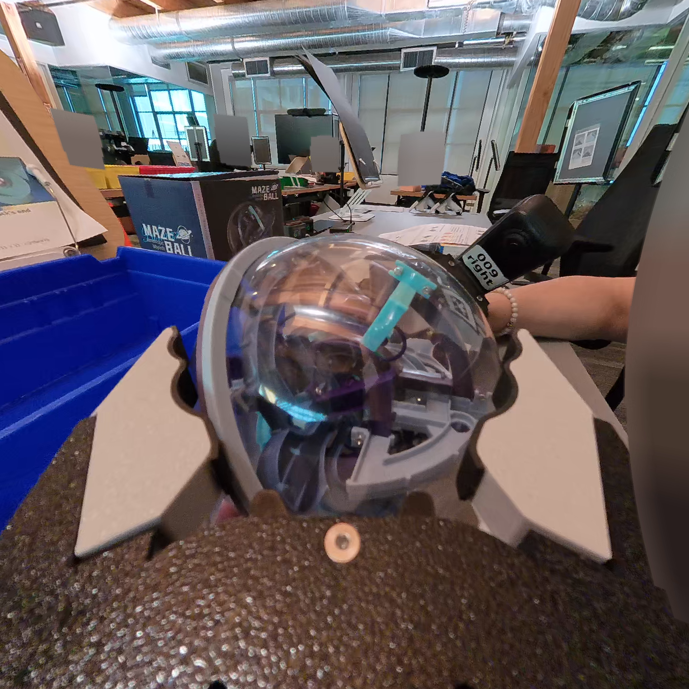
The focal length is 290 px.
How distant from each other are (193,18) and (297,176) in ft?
13.18

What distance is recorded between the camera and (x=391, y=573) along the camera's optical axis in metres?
0.05

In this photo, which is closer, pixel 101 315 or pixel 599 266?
pixel 101 315

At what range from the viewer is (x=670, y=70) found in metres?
3.04

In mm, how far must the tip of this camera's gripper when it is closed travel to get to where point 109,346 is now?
299

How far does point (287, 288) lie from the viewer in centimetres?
12.4

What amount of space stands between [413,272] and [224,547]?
0.12 m

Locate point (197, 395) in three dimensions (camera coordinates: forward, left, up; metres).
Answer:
(0.104, 0.053, -0.018)

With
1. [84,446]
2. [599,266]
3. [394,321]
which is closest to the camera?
[84,446]

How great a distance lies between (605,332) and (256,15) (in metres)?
6.94

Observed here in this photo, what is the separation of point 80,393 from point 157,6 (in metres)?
8.02

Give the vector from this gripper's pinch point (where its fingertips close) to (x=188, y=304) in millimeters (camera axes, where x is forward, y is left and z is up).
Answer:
(160, 169, 28)

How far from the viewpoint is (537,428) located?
76 millimetres

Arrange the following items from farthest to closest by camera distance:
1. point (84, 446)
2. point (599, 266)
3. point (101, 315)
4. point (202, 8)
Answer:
point (202, 8)
point (599, 266)
point (101, 315)
point (84, 446)

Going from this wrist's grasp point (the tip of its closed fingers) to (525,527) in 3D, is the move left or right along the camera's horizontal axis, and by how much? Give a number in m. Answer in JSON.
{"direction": "right", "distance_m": 0.035}

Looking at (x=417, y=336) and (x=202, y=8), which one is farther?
(x=202, y=8)

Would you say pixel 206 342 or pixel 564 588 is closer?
pixel 564 588

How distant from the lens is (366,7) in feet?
13.84

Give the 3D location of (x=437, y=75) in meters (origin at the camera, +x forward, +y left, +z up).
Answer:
(3.427, -1.104, 3.188)

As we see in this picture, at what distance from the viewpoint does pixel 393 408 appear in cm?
11.4

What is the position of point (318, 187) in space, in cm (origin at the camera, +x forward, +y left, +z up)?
(361.2, 32.5, 195.7)

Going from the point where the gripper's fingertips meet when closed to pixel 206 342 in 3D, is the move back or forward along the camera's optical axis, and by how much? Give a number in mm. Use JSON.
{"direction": "back", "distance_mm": 51}

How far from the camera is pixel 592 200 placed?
356.5 centimetres

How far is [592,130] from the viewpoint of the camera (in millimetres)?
1196

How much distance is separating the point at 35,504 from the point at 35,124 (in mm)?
425

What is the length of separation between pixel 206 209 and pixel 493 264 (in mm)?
360

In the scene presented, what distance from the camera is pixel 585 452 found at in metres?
0.07
